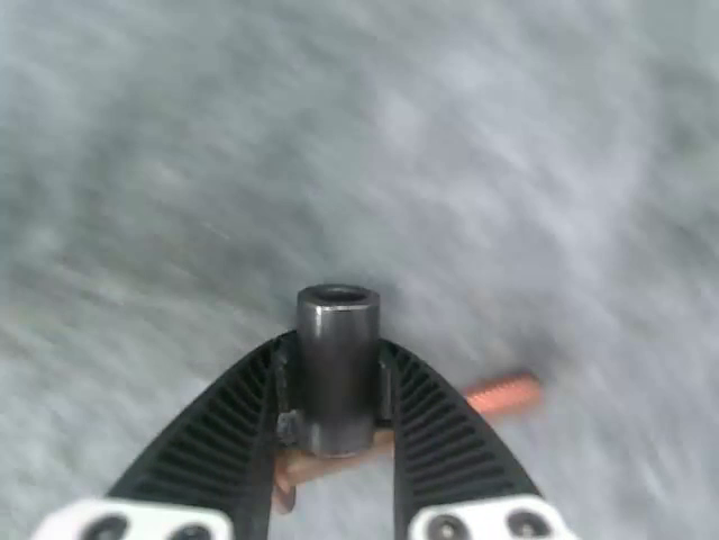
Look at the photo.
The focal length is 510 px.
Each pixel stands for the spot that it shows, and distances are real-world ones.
the spot at pixel (189, 336) distance from the spot at pixel (539, 156) ... 4 inches
measured depth of the copper bolt located at (501, 397) ... 5 inches
the spot at pixel (353, 185) camera distance ... 4 inches
the spot at pixel (571, 483)–the dark sleeve located at (336, 370) distance ... 3 inches
direct distance the copper bolt located at (501, 397)–the spot at pixel (217, 294) ... 3 inches
line length the spot at pixel (176, 225) to the spot at pixel (401, 248) ... 2 inches
depth at the spot at pixel (401, 248) ... 5 inches
